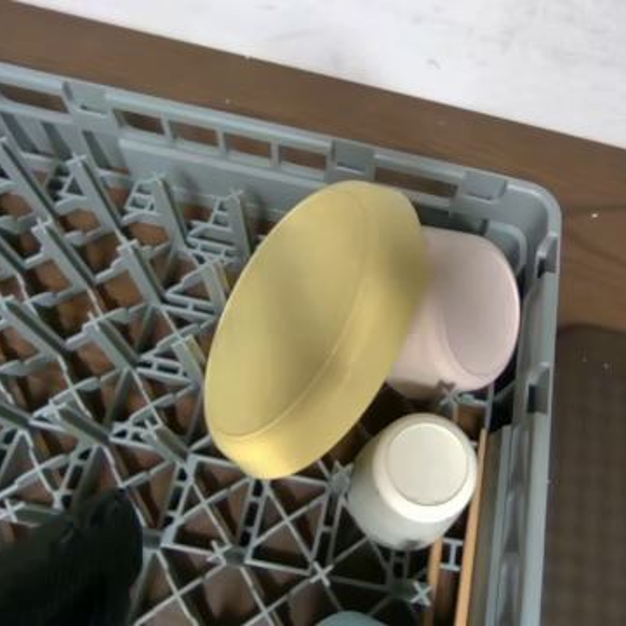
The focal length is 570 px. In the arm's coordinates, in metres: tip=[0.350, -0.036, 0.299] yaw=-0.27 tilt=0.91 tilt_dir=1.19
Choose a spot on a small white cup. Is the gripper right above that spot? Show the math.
Small white cup: at (418, 473)
Spot straight below the gripper: (310, 564)
Gap right in the picture ≈ 0.050 m
Gap up in the picture ≈ 0.042 m
Picture right, in the arm's axes = (cos(yaw), sin(yaw)) = (cos(-0.27), sin(-0.27)) = (0.964, -0.267)
Picture up, in the arm's axes = (-sin(yaw), cos(yaw)) = (0.267, 0.964)
Move = gap right × picture right + gap up × picture up = 0.050 × (0.964, -0.267) + 0.042 × (0.267, 0.964) = (0.059, 0.027) m
New position = tip + move = (0.350, -0.036) + (0.059, 0.027) = (0.409, -0.009) m
Length of the move = √(0.059² + 0.027²) = 0.065 m
Lined up (within 0.02 m)? 0.065 ≥ 0.02, so no
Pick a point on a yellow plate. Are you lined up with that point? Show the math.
Yellow plate: at (312, 322)
Spot straight below the gripper: (310, 564)
Gap right in the picture ≈ -0.011 m
Gap up in the picture ≈ 0.109 m
Picture right, in the arm's axes = (cos(yaw), sin(yaw)) = (cos(-0.27), sin(-0.27)) = (0.964, -0.267)
Picture up, in the arm's axes = (-sin(yaw), cos(yaw)) = (0.267, 0.964)
Move = gap right × picture right + gap up × picture up = -0.011 × (0.964, -0.267) + 0.109 × (0.267, 0.964) = (0.018, 0.108) m
New position = tip + move = (0.350, -0.036) + (0.018, 0.108) = (0.368, 0.072) m
Length of the move = √(0.018² + 0.108²) = 0.109 m
Lined up (within 0.02 m)? 0.109 ≥ 0.02, so no
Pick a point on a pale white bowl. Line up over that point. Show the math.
Pale white bowl: at (465, 310)
Spot straight below the gripper: (310, 564)
Gap right in the picture ≈ 0.080 m
Gap up in the picture ≈ 0.141 m
Picture right, in the arm's axes = (cos(yaw), sin(yaw)) = (cos(-0.27), sin(-0.27)) = (0.964, -0.267)
Picture up, in the arm's axes = (-sin(yaw), cos(yaw)) = (0.267, 0.964)
Move = gap right × picture right + gap up × picture up = 0.080 × (0.964, -0.267) + 0.141 × (0.267, 0.964) = (0.115, 0.115) m
New position = tip + move = (0.350, -0.036) + (0.115, 0.115) = (0.465, 0.079) m
Length of the move = √(0.115² + 0.115²) = 0.163 m
Lined up already (within 0.02 m)? 0.163 ≥ 0.02, so no
